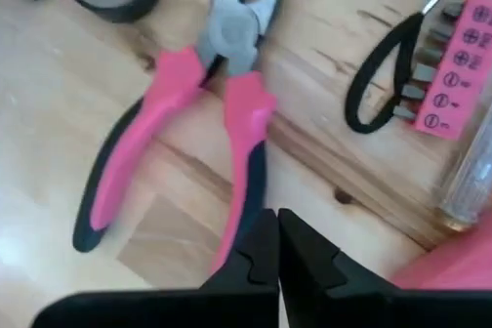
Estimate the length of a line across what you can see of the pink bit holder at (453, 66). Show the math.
True size ≈ 1.9 cm
Edges: (441, 58), (487, 77)
Size in the image = √((487 − 441)² + (77 − 58)²) = 50 px
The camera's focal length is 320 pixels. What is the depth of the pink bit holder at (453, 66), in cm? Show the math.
Distance = focal length × true size ÷ size in the image = 320 × 1.9 ÷ 50 = 12.2 cm
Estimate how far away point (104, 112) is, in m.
0.15
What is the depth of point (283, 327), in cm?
15.5
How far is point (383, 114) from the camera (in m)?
0.13
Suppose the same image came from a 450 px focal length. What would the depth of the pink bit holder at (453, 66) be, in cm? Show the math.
Distance = focal length × true size ÷ size in the image = 450 × 1.9 ÷ 50 = 17.1 cm
